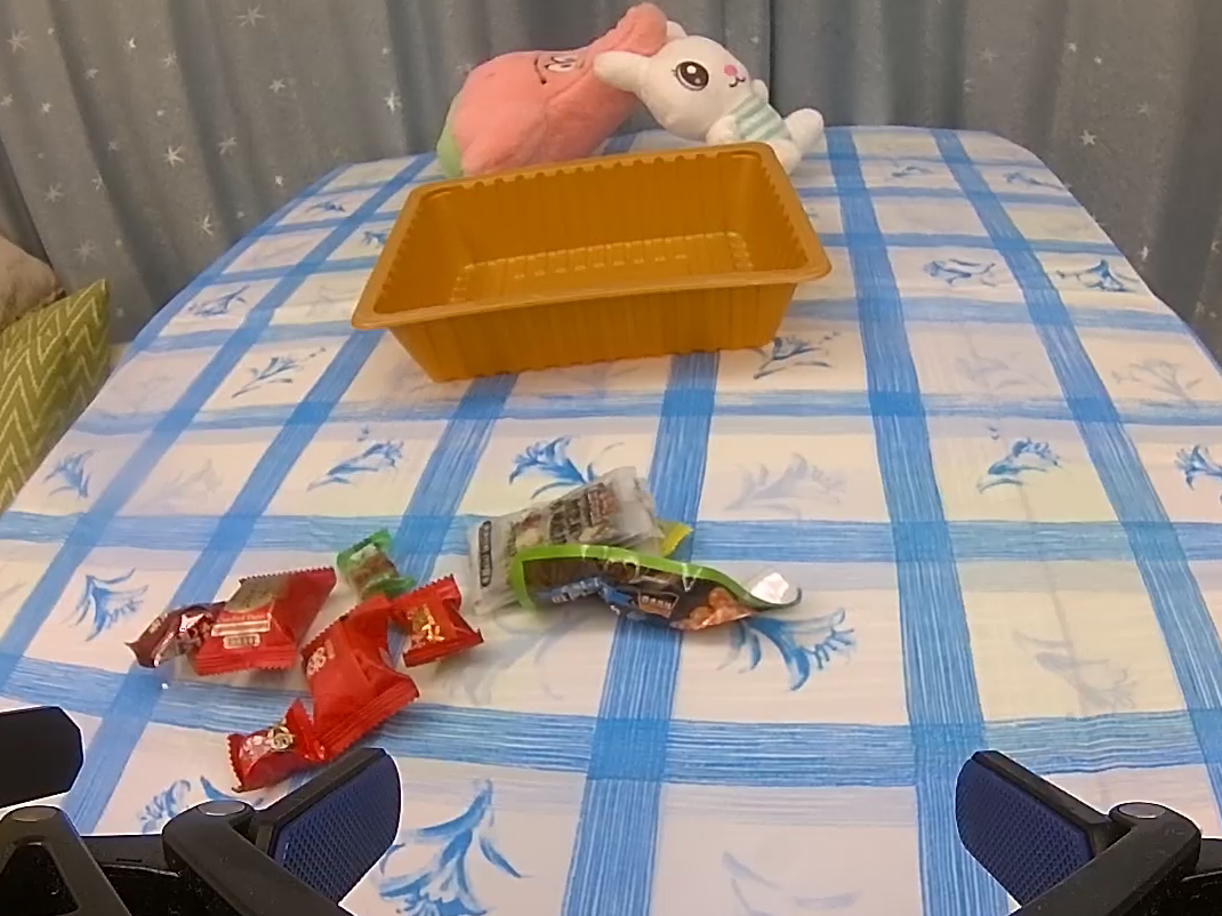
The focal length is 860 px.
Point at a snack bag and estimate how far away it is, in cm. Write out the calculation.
Location: (608, 512)
Endpoints: (470, 571), (650, 498)
Apparent span = √((650 − 470)² + (571 − 498)²) = 194 px
Actual span ≈ 8.5 cm
Distance = focal length × actual span ÷ apparent span = 860 × 8.5 ÷ 194 = 37.7 cm
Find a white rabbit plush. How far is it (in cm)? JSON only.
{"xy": [696, 89], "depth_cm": 62.7}
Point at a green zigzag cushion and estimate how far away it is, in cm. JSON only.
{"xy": [5, 409], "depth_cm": 80.0}
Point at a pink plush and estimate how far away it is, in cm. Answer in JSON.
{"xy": [519, 110], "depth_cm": 65.9}
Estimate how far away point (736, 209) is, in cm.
60.4
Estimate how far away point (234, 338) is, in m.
0.586
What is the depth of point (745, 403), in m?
0.467
